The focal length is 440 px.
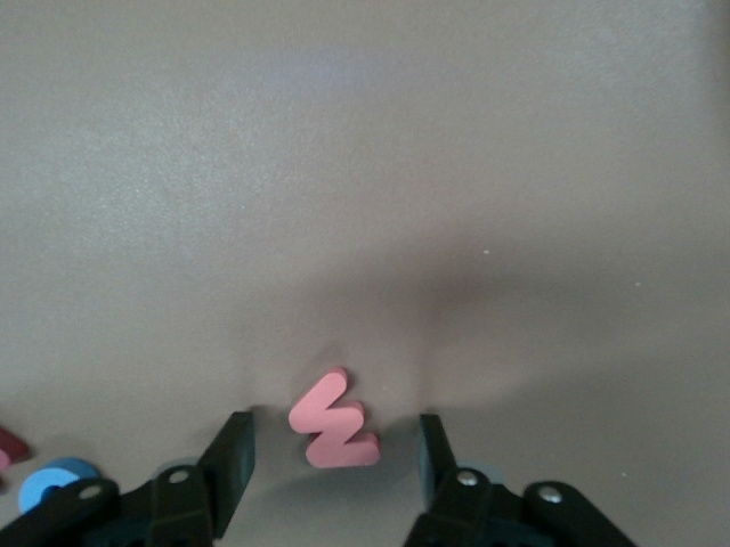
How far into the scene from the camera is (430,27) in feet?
0.480

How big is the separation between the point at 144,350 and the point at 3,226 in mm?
65

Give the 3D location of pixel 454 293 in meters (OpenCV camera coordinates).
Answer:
(0.030, 0.006, 0.155)

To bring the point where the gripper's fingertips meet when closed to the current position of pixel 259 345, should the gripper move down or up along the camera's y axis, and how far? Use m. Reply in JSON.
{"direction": "up", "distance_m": 0.035}

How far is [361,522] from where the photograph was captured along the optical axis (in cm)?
16.4

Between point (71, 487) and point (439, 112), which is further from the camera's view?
point (439, 112)

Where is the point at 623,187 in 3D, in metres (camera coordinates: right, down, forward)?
(0.088, -0.030, 0.151)

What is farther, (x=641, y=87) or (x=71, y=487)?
(x=641, y=87)

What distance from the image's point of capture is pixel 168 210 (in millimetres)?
152

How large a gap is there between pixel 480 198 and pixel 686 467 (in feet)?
0.412

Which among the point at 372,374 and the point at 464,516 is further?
the point at 372,374

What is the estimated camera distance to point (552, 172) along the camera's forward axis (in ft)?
0.495

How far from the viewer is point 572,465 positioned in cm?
16.1

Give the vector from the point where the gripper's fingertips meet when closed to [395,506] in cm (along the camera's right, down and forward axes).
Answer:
(2.1, 2.6, -0.1)

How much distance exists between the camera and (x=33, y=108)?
14.9 cm

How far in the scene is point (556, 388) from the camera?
158mm

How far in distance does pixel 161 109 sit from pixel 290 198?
5.3 cm

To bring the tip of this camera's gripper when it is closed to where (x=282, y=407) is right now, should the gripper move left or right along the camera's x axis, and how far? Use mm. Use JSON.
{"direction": "left", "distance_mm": 20}

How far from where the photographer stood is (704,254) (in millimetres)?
154

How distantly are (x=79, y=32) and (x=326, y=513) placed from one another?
189mm

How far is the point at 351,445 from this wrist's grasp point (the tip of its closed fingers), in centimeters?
0.9

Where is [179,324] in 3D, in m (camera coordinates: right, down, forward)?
(-0.067, 0.017, 0.156)

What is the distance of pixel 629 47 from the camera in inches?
5.78

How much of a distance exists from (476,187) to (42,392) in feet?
0.563

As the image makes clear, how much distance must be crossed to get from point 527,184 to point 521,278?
3.3 centimetres
